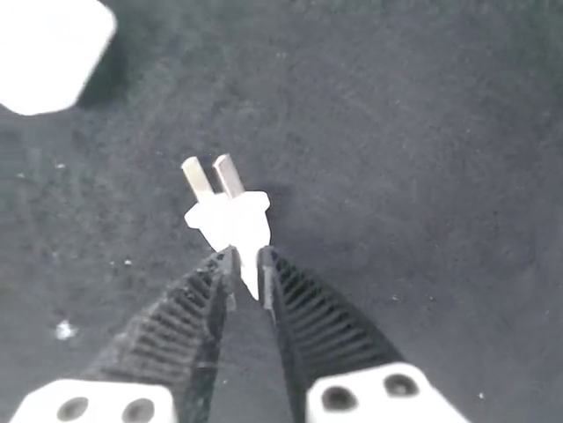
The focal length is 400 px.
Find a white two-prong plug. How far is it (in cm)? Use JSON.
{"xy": [227, 216], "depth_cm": 11.7}
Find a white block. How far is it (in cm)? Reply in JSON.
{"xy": [48, 48], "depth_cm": 8.9}
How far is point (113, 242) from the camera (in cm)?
12.4
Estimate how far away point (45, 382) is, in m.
0.140
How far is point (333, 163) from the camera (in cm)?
11.9
